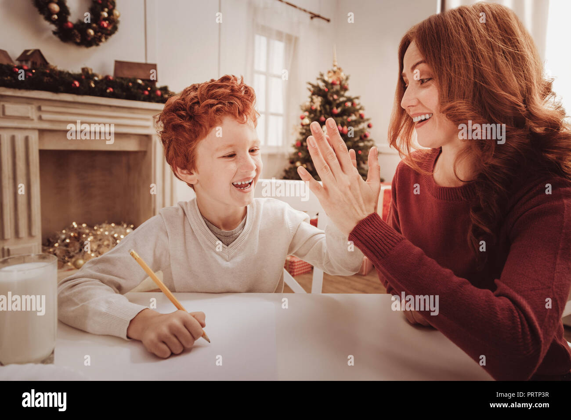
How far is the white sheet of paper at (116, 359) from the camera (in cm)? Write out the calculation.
Opposite edges: (58, 336), (276, 336)
Physical size ≈ 37.2 cm
Apparent size = 276 - 58 = 218 px
Focal length ≈ 370 px
Distance from the camera = focal length · physical size / apparent size = 370 · 37.2 / 218 = 63.1 cm
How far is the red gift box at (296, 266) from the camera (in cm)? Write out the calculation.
Opposite edges: (286, 258), (311, 271)
Physical size ≈ 27.2 cm
Apparent size = √((311 - 286)² + (271 - 258)²) = 28 px
Distance from the camera = focal length · physical size / apparent size = 370 · 27.2 / 28 = 359.4 cm
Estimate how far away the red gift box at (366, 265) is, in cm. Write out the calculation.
Opposite edges: (367, 257), (361, 275)
Physical size ≈ 18.2 cm
Apparent size = √((367 - 361)² + (275 - 257)²) = 19 px
Distance from the camera = focal length · physical size / apparent size = 370 · 18.2 / 19 = 354.4 cm
